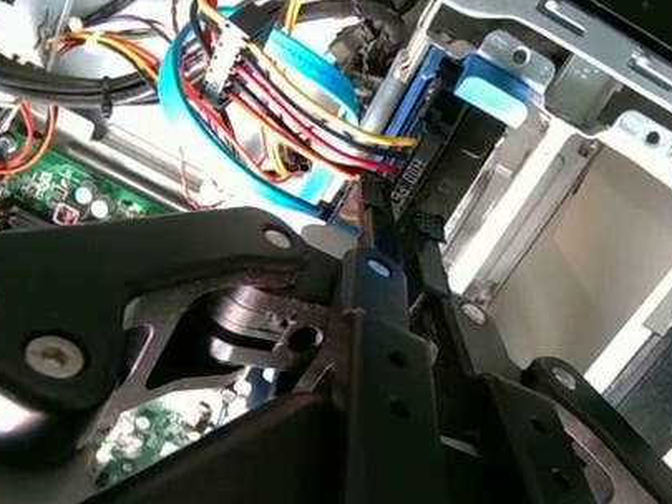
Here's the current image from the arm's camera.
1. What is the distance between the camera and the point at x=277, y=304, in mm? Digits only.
109
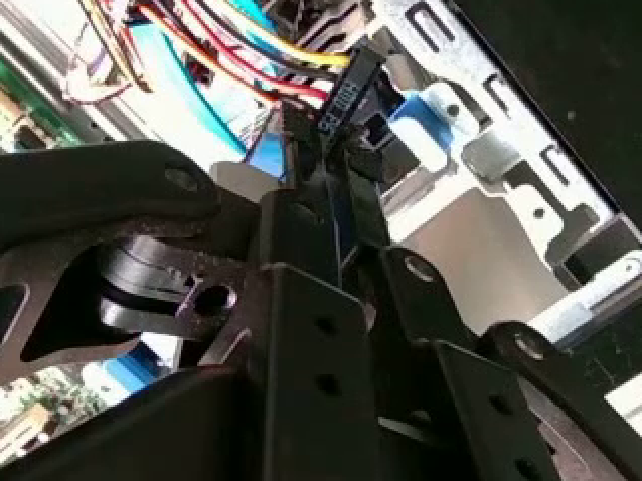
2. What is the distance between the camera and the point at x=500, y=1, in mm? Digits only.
172
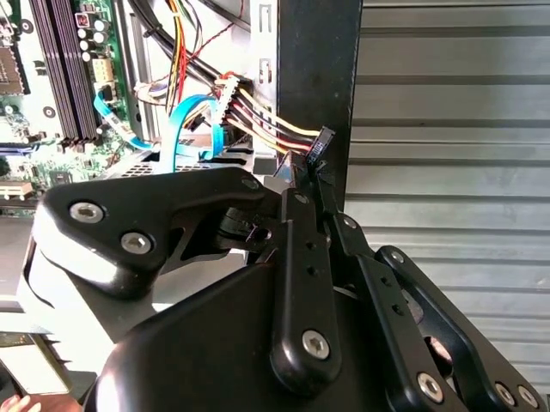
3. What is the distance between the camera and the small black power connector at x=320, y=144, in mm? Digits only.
151
